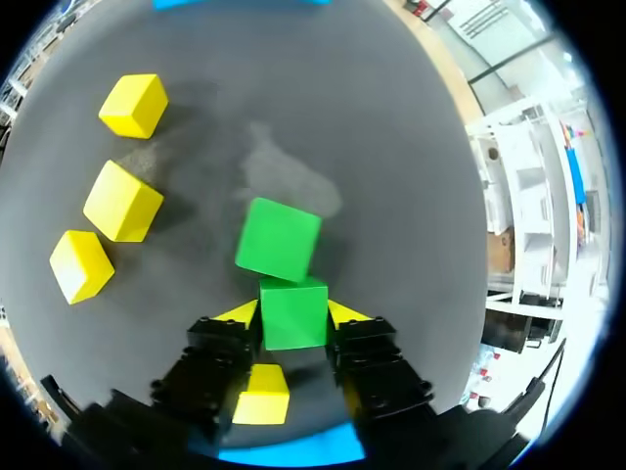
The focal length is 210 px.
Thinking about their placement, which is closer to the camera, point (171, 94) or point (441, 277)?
point (171, 94)

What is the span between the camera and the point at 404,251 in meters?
0.125

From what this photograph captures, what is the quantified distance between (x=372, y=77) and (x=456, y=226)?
14.3cm

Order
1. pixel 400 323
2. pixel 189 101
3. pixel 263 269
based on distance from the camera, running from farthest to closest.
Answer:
pixel 400 323
pixel 189 101
pixel 263 269

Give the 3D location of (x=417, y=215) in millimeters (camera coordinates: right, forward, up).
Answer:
(82, 129, 9)

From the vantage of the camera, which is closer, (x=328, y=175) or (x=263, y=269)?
(x=263, y=269)

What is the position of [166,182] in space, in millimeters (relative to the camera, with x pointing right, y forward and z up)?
(-74, 95, 26)

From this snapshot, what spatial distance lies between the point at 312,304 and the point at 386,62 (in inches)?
8.36

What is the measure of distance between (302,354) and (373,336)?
6.1 centimetres

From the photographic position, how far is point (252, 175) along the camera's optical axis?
0.106 metres

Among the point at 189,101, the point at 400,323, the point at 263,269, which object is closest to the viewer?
the point at 263,269

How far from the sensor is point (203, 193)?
100 mm

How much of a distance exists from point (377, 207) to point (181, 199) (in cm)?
11.4

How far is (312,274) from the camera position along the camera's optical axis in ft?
0.363

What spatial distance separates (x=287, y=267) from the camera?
0.260 ft

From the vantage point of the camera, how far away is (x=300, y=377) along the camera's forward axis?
4.15 inches

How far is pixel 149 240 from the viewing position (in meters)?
0.091

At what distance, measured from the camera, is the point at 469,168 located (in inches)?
5.96

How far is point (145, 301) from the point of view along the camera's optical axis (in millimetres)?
88

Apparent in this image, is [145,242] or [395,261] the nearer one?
[145,242]

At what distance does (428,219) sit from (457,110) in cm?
15.8

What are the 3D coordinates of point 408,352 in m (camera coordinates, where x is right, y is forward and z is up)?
(0.083, 0.124, -0.096)

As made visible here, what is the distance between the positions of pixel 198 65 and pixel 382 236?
17.6 centimetres
